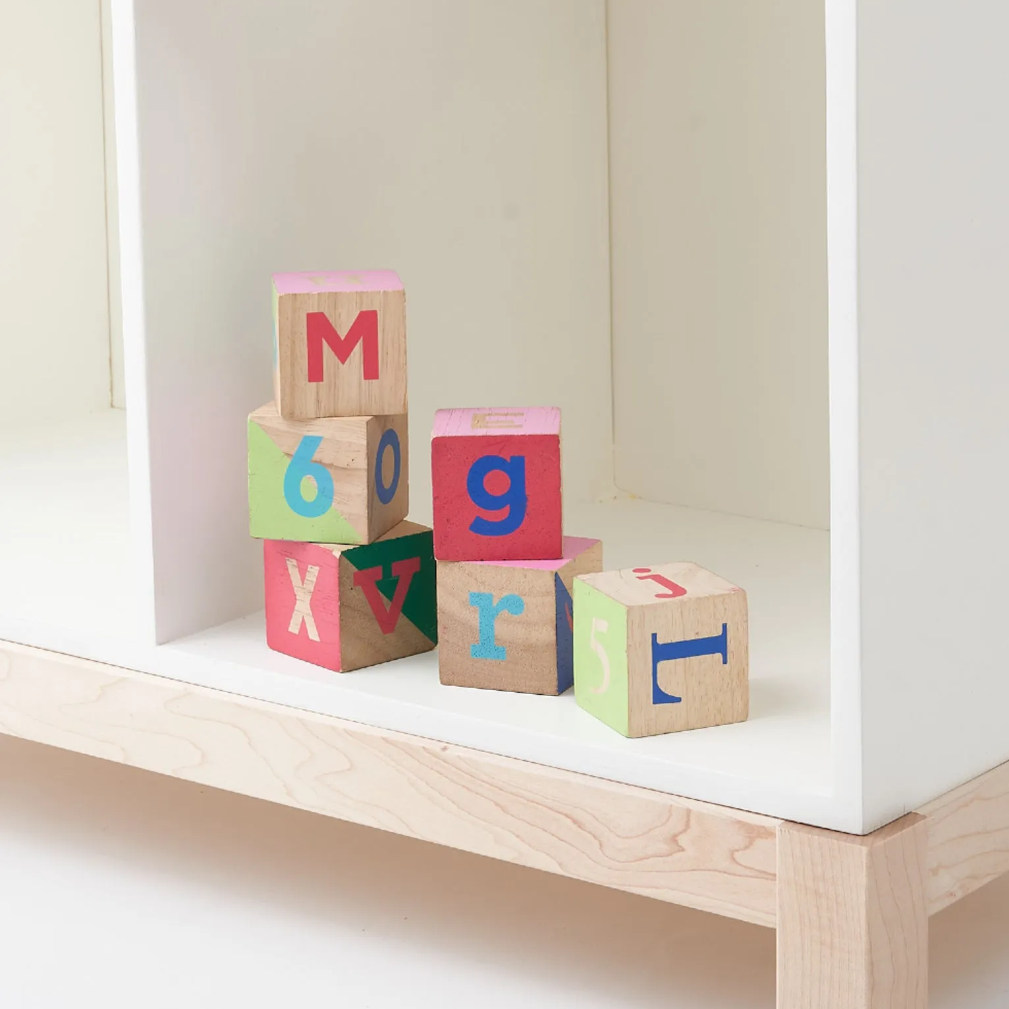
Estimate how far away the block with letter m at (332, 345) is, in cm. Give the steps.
Opposite edges: (339, 271), (339, 416)
Physical span ≈ 5.8 cm
Apparent span = 416 − 271 = 145 px
Focal length ≈ 6080 px
Depth = focal length × physical span / apparent span = 6080 × 5.8 / 145 = 243.2 cm
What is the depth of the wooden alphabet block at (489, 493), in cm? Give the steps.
Opposite edges: (496, 408), (496, 561)
Physical span ≈ 6.1 cm
Apparent span = 561 − 408 = 153 px
Depth = focal length × physical span / apparent span = 6080 × 6.1 / 153 = 242.4 cm
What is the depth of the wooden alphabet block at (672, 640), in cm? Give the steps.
Opposite edges: (573, 650), (748, 650)
Physical span ≈ 6.8 cm
Apparent span = 748 − 573 = 175 px
Depth = focal length × physical span / apparent span = 6080 × 6.8 / 175 = 236.3 cm
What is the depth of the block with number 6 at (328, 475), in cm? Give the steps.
Opposite edges: (248, 474), (407, 474)
Physical span ≈ 6.4 cm
Apparent span = 407 − 248 = 159 px
Depth = focal length × physical span / apparent span = 6080 × 6.4 / 159 = 244.7 cm
